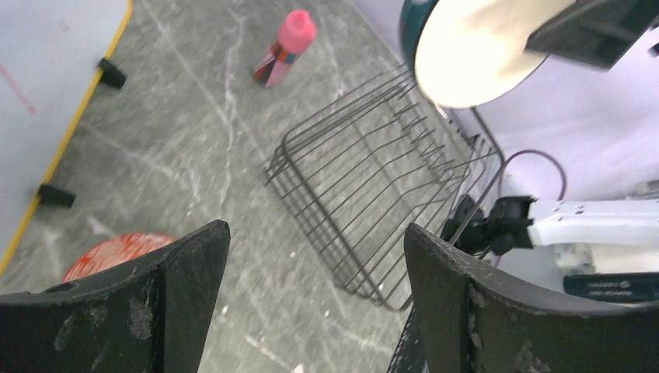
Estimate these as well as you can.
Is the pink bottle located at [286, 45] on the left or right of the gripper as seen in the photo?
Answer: Left
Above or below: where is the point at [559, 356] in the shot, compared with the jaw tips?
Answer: Below
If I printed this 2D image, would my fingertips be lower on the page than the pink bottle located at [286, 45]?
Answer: Yes
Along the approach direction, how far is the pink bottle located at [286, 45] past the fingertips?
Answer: 12.8 in
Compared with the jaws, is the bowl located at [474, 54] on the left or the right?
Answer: Right
